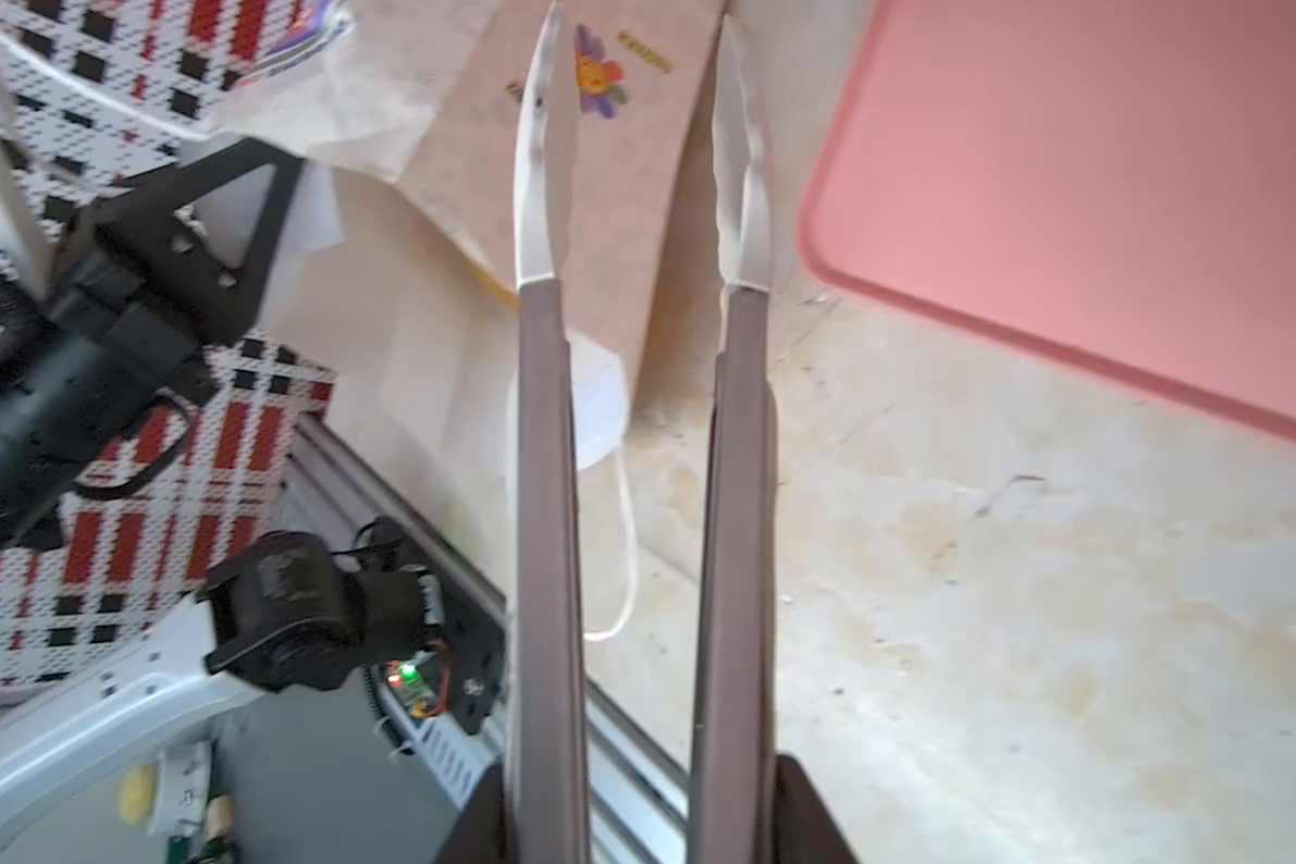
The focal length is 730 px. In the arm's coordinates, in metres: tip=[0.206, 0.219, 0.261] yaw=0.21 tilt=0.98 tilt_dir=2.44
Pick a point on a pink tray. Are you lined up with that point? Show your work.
Pink tray: pixel (1209, 156)
Spot straight below the gripper: (1076, 666)
Error right in the image ≈ 0.068 m
Error up in the image ≈ 0.169 m
Image right, in the arm's axes = (cos(yaw), sin(yaw)) = (cos(0.21), sin(0.21)) = (0.978, 0.208)
Image up, in the arm's axes = (-sin(yaw), cos(yaw)) = (-0.208, 0.978)
Move = error right × image right + error up × image up = 0.068 × (0.978, 0.208) + 0.169 × (-0.208, 0.978) = (0.031, 0.179) m
Target = tip + move = (0.206, 0.219) + (0.031, 0.179) = (0.237, 0.398) m
Length of the move = √(0.031² + 0.179²) = 0.182 m
Lined up (within 0.02 m)? 0.182 ≥ 0.02, so no
